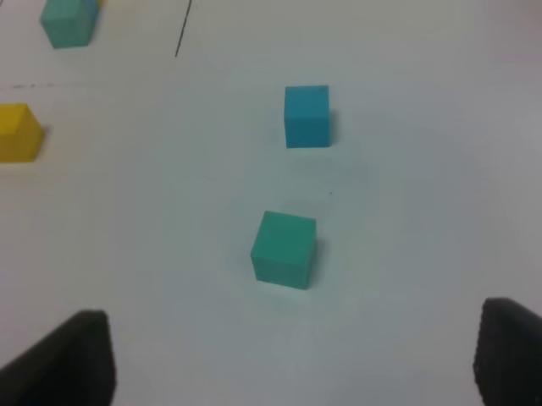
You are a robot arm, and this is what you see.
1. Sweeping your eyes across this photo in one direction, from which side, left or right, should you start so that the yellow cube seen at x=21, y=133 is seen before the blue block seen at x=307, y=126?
left
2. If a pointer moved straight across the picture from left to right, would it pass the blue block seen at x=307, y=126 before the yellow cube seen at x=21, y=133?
no
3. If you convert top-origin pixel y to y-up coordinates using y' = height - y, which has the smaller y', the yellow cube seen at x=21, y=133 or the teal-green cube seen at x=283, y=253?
the teal-green cube
